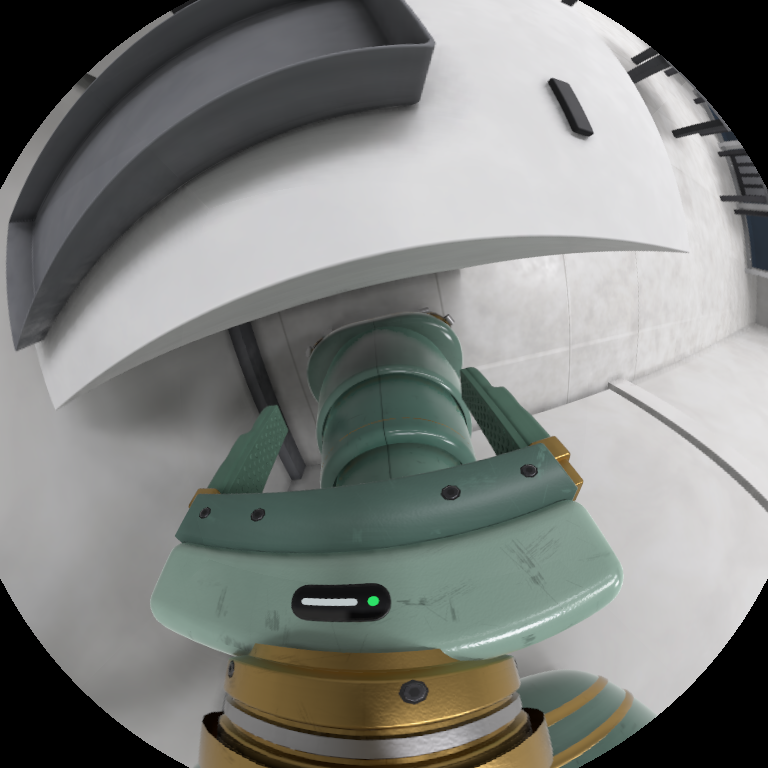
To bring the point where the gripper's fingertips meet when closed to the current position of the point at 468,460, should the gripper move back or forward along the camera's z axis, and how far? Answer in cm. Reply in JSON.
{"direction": "forward", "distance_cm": 17.9}

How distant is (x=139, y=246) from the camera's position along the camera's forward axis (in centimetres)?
10.0

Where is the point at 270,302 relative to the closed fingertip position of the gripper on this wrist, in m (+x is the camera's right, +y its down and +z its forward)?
(-0.105, -0.093, 0.083)

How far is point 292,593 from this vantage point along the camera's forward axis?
1.45 inches

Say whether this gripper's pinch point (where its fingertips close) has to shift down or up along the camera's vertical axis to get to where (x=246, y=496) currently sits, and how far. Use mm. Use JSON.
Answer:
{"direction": "down", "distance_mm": 23}

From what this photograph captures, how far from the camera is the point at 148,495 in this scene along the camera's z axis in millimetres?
353

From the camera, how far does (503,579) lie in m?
0.03

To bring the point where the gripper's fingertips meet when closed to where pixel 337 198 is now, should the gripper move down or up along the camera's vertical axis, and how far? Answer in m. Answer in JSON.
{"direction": "up", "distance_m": 0.102}

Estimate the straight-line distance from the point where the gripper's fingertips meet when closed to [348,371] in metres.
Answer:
0.33

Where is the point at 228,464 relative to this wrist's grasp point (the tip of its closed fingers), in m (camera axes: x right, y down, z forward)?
(-0.062, 0.026, -0.052)

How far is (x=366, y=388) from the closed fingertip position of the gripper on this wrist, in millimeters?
268

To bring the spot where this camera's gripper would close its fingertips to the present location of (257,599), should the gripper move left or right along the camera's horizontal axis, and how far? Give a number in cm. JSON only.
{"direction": "left", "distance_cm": 1.6}

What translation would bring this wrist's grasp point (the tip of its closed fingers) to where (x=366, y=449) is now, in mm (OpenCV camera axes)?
(-13, 72, 166)

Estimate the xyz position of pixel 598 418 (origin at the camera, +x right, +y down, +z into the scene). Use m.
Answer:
(0.932, 0.150, 0.850)

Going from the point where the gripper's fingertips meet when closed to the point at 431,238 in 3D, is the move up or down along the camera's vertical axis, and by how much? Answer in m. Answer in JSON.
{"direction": "up", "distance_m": 0.082}

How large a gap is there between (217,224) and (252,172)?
0.113 feet

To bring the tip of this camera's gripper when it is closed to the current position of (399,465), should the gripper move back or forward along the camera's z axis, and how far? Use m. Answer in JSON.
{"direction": "forward", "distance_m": 0.133}

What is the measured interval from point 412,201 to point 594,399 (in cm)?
135.0

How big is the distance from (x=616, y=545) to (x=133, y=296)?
0.94 meters

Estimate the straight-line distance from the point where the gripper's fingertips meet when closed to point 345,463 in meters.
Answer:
0.20
